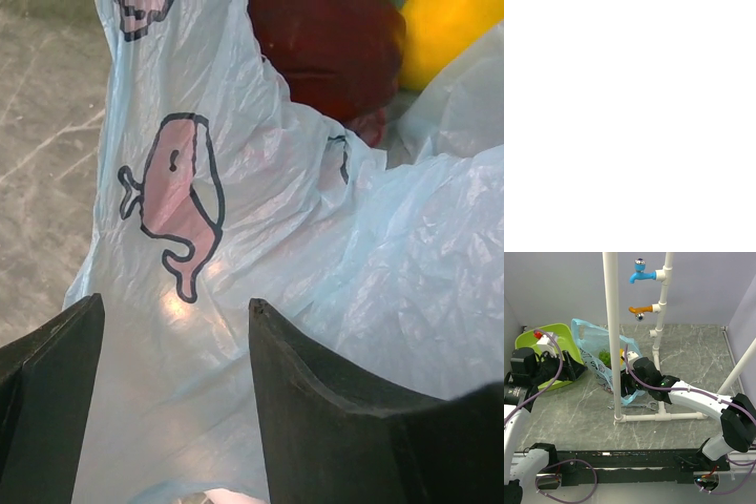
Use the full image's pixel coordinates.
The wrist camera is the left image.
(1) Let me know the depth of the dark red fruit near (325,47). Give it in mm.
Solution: About 205 millimetres.
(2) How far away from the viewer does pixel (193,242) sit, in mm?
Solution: Pixel (193,242) sits about 150 millimetres away.
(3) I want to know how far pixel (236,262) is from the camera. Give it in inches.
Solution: Looks like 6.0 inches.
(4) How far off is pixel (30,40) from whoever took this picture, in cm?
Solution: It's about 32.8 centimetres away.
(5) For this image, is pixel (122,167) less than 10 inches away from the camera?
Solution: Yes.
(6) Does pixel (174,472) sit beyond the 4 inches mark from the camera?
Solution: Yes.
